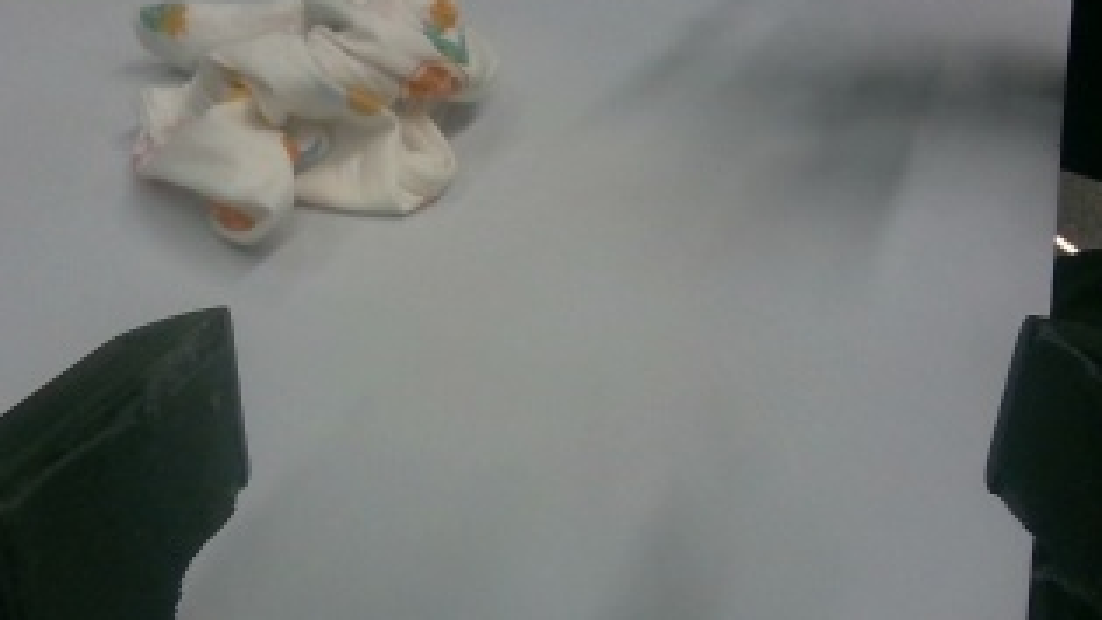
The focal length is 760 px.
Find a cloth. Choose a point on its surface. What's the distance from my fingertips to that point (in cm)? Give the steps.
Where the fingertips would meet: at (610, 362), depth ≈ 11.4 cm
Cloth: at (327, 68), depth ≈ 26.0 cm
Forward = object depth - fingertip depth = 26.0 - 11.4 = 14.6 cm
Right of the fingertips ≈ -8.5 cm
Down from the fingertips ≈ -9.1 cm
Straight-line distance = sqrt(forward^2 + right^2 + down^2) = sqrt(14.6^2 + (-8.5)^2 + (-9.1)^2) = 19.2 cm
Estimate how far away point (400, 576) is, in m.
0.181
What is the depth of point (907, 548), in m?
0.200
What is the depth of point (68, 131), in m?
0.291
